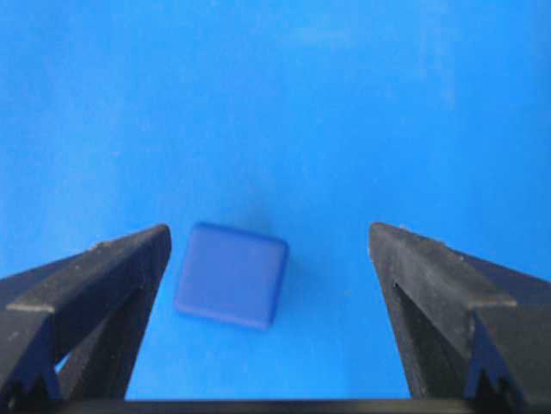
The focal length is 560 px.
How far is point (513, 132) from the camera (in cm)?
27.8
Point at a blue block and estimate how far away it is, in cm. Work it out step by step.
Position in the image: (234, 267)
Edges: (184, 265), (279, 286)
Span in the image = sqrt((279 - 184)^2 + (286 - 265)^2) = 97 px
Physical span: about 3.8 cm
Distance = focal length * physical span / span in the image = 560 * 3.8 / 97 = 21.9 cm
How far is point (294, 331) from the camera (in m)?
0.258
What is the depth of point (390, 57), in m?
0.282
